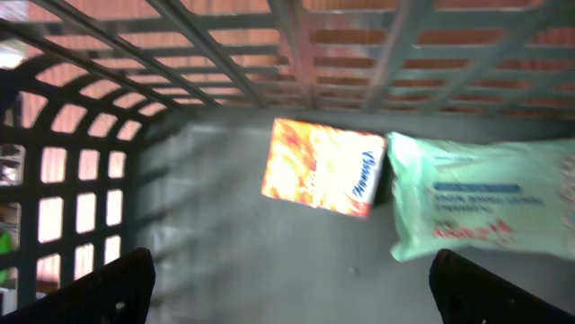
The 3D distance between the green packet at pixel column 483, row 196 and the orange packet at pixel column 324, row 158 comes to 3.8 in.
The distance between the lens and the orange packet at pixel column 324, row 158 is 7.4 in.
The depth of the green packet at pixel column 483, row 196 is 6.8 in.
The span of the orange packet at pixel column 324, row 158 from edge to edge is 2.8 in.
